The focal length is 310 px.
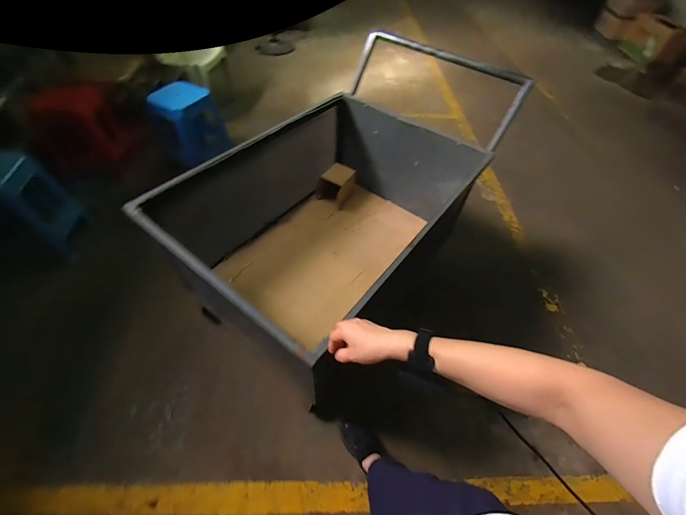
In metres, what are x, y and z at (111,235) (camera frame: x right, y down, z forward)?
(-1.304, -0.122, 1.750)

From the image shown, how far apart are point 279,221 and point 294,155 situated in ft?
1.11

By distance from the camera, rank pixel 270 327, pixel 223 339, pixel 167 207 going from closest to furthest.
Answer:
pixel 270 327 → pixel 167 207 → pixel 223 339

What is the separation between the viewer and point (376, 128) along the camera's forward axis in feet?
4.71

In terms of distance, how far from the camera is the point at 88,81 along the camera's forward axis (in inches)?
72.20

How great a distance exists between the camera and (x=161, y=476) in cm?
108.1

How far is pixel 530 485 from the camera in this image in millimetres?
1096

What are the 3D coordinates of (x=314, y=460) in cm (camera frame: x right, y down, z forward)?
(-10.4, 73.6, 112.6)

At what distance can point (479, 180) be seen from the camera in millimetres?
2126

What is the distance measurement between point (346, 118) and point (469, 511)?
4.819ft

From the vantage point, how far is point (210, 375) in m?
1.25

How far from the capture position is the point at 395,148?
4.771 feet

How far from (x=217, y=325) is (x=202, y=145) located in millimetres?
1188

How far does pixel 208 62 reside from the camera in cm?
214.6

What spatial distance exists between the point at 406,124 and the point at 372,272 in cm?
65.8

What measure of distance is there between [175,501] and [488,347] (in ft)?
3.87

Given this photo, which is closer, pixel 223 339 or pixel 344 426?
pixel 344 426

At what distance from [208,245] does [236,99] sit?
1.73 metres

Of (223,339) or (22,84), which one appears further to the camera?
(22,84)

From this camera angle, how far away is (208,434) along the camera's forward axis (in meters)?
1.17

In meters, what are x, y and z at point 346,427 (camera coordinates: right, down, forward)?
(0.013, 0.616, 1.124)

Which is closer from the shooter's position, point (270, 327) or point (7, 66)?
point (270, 327)

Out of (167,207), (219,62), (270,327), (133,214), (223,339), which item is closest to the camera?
(270,327)
